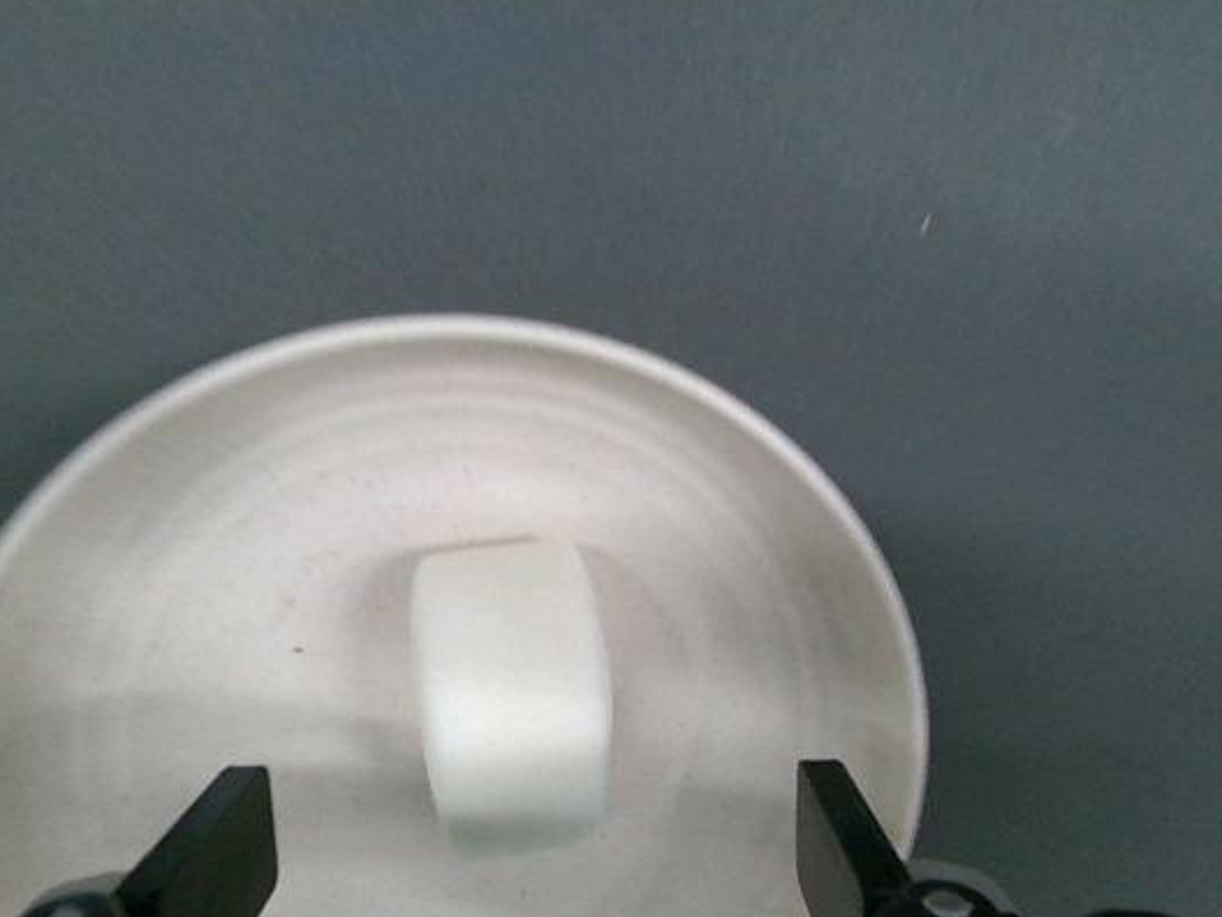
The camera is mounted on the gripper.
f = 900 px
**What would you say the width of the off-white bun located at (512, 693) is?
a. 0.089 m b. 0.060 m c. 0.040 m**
c

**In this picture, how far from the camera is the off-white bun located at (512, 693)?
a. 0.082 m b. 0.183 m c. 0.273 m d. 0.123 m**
b

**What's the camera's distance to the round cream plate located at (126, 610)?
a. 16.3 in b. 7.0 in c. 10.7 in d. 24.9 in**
b

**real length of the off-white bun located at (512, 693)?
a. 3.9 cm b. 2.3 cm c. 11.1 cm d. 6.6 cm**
d

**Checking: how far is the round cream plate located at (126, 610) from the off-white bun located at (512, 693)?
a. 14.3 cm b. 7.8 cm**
b

